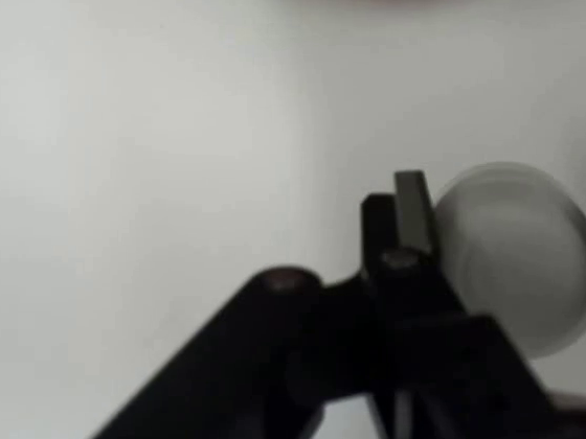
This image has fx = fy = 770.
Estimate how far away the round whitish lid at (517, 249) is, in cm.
15.8
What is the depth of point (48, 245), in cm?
32.5
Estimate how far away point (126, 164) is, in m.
0.32
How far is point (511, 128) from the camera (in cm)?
29.4
